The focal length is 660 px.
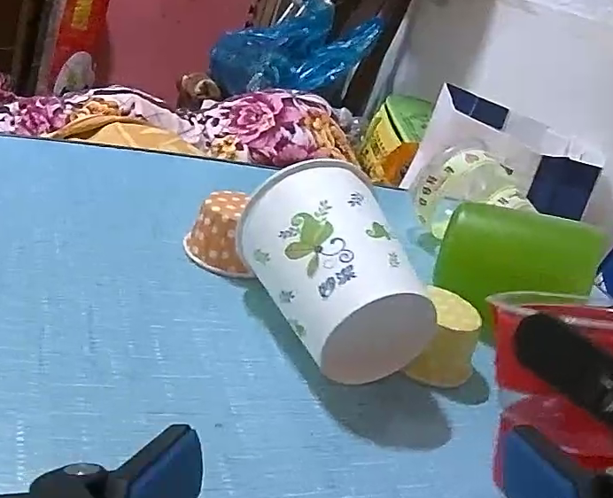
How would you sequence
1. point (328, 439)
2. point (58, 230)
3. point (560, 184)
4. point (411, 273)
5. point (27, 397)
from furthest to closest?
point (560, 184) → point (58, 230) → point (411, 273) → point (328, 439) → point (27, 397)

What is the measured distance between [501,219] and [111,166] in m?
0.236

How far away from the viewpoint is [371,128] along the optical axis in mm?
1368

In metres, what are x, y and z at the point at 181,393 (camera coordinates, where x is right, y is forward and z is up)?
(-0.046, 0.234, -0.052)

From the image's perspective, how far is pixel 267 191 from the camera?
28.7 centimetres

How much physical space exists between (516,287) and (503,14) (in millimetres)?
1105

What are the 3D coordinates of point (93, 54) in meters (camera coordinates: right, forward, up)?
(-0.853, 2.459, 0.777)

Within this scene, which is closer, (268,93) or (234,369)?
(234,369)

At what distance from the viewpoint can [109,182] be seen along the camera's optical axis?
37.8cm

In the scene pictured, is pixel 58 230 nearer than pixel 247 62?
Yes

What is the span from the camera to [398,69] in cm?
167.0

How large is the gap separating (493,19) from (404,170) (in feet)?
1.403

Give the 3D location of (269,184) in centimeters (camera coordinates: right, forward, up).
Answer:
(-1.6, 28.7, 2.8)

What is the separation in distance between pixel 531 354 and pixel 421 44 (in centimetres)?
150.7

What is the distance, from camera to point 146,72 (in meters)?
2.743

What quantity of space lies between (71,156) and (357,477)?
10.94 inches

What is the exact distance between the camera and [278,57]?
156.6cm

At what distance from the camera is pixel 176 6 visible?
105.13 inches

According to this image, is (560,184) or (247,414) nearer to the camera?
(247,414)

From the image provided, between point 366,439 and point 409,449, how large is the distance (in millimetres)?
18

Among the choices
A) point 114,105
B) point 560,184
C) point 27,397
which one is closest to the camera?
point 27,397

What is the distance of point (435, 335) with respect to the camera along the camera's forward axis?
27.8cm

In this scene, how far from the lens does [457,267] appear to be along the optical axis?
340mm
